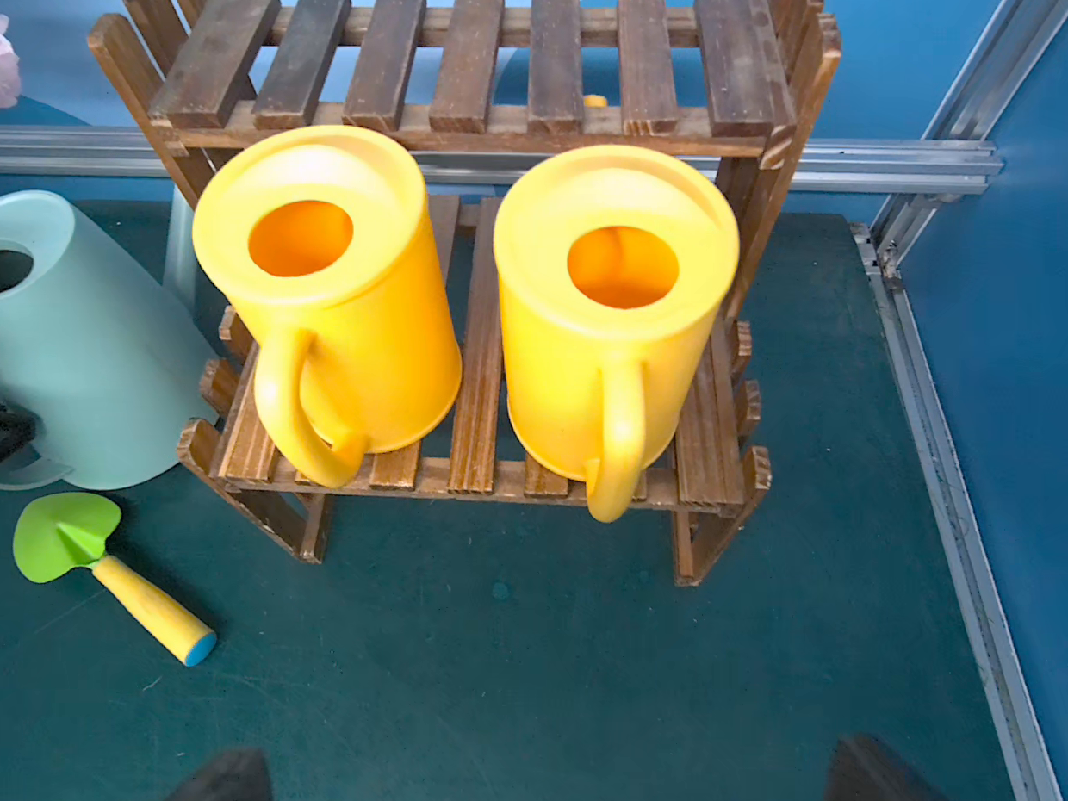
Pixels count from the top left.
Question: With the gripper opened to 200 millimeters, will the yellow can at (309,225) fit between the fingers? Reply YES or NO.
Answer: YES

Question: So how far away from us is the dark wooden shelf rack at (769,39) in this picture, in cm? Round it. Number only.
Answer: 27

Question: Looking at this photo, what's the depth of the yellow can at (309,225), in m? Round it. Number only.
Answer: 0.24

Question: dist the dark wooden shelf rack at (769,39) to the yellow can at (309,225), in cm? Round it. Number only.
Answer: 22

